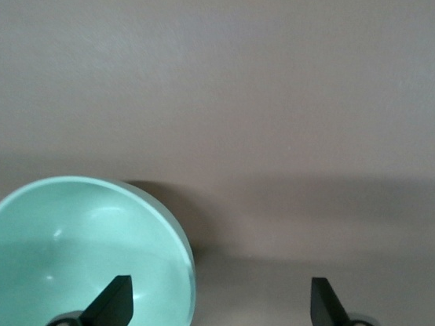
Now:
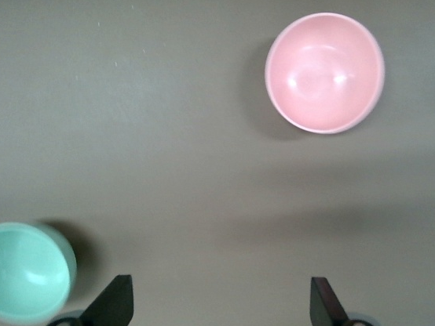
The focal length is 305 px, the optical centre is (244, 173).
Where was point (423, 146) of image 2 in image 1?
[420, 33]
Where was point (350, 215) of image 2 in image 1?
[251, 156]
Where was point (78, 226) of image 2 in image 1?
out of view
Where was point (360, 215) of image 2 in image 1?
[272, 160]
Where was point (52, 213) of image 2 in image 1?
out of view
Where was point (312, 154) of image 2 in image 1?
[188, 15]
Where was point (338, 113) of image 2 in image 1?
out of view
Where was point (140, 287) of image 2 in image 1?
out of view
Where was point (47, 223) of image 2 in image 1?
out of view
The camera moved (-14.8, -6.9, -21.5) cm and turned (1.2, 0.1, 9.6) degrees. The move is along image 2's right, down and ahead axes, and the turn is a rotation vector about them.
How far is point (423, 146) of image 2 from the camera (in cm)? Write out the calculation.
Match in image 1: (420, 33)
Lens distortion: small
Corrected for the turn = (420, 33) rotated by (-1.2, -0.1, -9.6) degrees = (393, 14)
Shift in y = 14 - 146 = -132 px
Pixels from centre = 14 - 173 = -159 px
Depth = (focal length × move down - pixels from centre × move ahead) / shift = (305 × (-6.9) - (-159) × (-21.5)) / (-132) = (-2104.5 - 3418.5) / (-132) = -5523 / (-132) = 41.8 cm
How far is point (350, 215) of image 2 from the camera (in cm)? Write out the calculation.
Match in image 1: (251, 156)
Lens distortion: small
Corrected for the turn = (251, 156) rotated by (-1.2, -0.1, -9.6) degrees = (248, 161)
Shift in x = 248 - 350 = -102 px
Pixels from centre = 248 - 244 = 4 px
Depth = (focal length × move right - pixels from centre × move ahead) / shift = (305 × (-14.8) - 4 × (-21.5)) / (-102) = (-4514 - (-86)) / (-102) = -4428 / (-102) = 43.4 cm
